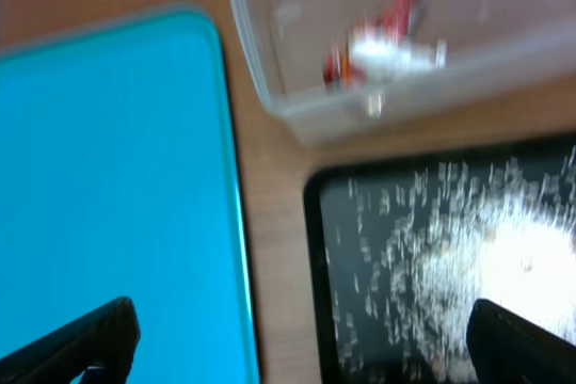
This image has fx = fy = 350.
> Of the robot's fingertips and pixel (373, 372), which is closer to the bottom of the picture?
pixel (373, 372)
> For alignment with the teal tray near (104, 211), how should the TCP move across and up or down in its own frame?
20.2 cm left, then 9.4 cm down
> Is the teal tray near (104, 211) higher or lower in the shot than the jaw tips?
higher
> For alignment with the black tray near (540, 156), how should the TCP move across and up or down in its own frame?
20.5 cm right, then 2.5 cm down
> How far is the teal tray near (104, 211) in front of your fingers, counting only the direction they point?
around 23.7 cm
